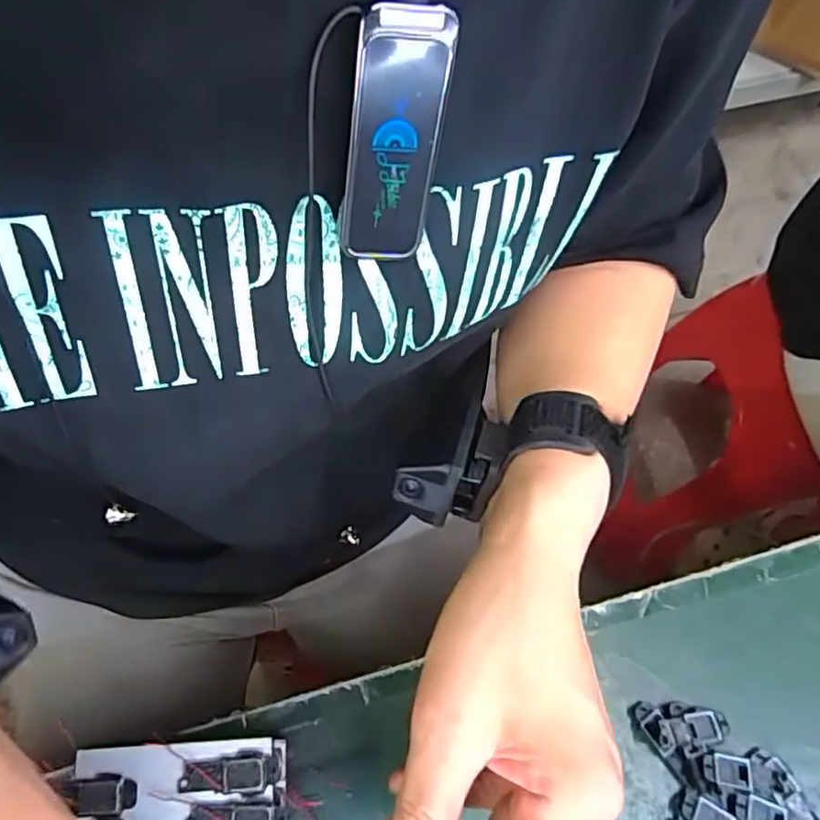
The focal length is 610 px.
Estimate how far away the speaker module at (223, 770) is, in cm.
25.4
